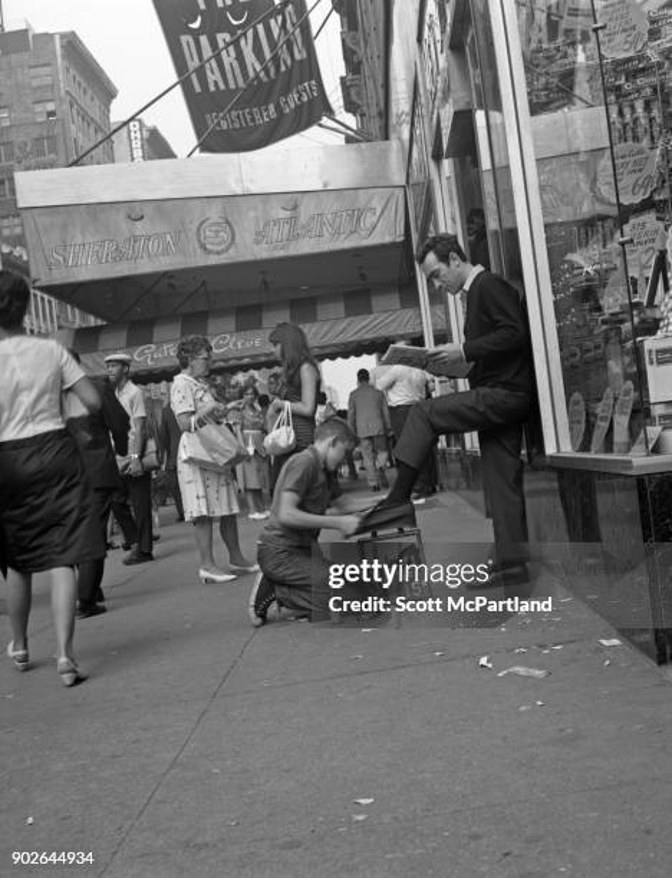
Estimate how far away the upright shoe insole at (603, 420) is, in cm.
549.2
